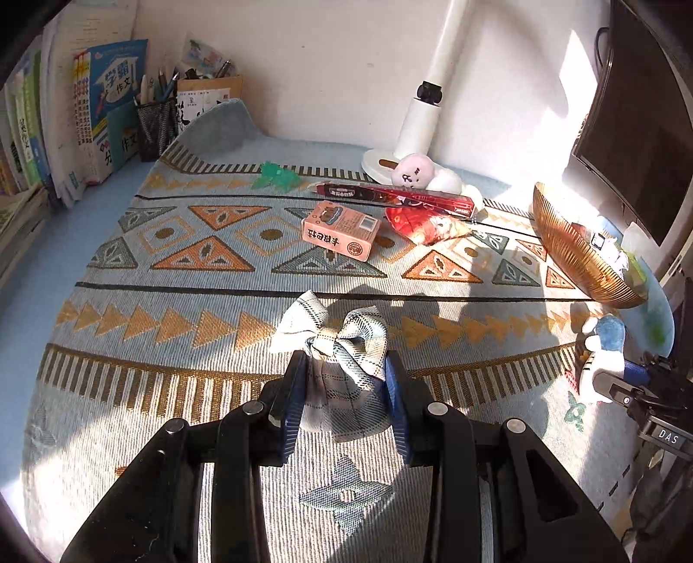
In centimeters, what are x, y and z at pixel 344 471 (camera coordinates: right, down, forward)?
(0.0, 8.8, 10.7)

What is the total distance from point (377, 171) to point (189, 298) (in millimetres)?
258

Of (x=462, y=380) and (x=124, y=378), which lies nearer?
(x=124, y=378)

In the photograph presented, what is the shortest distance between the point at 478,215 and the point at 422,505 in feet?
1.119

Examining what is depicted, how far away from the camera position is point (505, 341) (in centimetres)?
18.2

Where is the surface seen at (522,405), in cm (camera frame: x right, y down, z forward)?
(12.6, 8.2, 14.4)

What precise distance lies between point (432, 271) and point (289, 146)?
0.954 feet

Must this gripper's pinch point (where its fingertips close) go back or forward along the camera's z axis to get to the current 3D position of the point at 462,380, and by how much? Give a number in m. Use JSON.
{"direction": "forward", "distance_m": 0.022}

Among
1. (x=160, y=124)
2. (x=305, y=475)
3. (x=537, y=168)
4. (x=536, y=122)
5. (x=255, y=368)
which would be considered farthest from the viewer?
(x=537, y=168)

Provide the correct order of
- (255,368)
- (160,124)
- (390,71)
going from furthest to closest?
(390,71) → (160,124) → (255,368)

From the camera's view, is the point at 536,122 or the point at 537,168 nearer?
the point at 536,122

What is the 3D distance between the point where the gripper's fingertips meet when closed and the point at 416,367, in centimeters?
5.2

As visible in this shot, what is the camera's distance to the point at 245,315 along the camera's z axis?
157 mm

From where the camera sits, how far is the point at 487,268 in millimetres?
242

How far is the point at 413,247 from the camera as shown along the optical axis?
0.237 m

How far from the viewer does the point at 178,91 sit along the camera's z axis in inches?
8.83

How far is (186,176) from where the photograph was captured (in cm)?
26.2

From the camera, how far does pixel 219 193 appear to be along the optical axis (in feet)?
0.800

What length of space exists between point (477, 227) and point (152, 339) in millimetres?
346

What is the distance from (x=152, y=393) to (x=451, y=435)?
0.471 ft

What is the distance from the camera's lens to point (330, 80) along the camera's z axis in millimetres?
311

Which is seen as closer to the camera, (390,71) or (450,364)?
(450,364)

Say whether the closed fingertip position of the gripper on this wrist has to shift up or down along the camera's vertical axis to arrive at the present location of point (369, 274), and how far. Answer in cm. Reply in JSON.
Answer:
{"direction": "up", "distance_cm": 4.6}

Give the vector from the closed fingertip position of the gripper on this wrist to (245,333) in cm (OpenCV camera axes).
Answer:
(-5.8, -0.8, 1.8)

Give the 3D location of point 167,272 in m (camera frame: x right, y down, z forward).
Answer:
(-0.130, -0.012, 0.166)

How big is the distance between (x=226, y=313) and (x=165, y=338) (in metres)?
0.043

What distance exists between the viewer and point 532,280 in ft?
0.820
